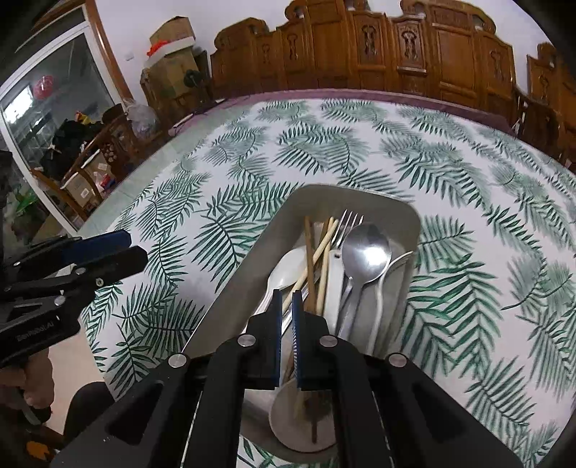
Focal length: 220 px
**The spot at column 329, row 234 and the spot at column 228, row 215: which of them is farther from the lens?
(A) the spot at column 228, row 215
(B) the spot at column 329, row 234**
(A)

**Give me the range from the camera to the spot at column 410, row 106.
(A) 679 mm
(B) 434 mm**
(B)

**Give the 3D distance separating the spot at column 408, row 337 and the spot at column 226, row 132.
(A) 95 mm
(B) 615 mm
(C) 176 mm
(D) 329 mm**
(B)

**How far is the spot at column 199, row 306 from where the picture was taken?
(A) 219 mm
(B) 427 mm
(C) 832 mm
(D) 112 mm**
(A)

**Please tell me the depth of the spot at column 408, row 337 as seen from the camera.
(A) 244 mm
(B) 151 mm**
(B)

